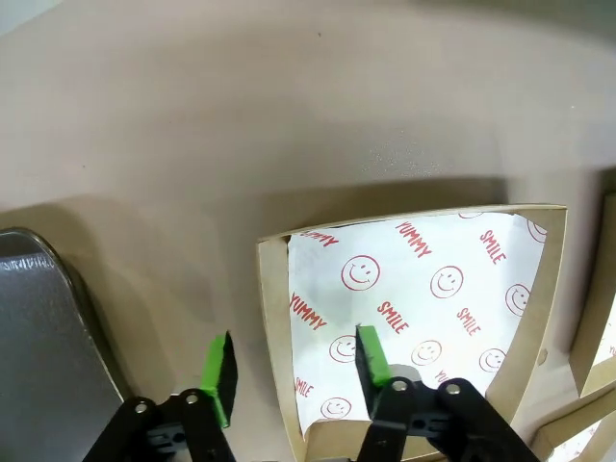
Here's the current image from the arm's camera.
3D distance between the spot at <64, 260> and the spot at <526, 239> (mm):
234
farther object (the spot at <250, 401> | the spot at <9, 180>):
spot at <250, 401>
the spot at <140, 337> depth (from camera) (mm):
167
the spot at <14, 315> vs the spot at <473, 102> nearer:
spot at <473, 102>
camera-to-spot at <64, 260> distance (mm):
150
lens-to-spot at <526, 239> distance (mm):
146
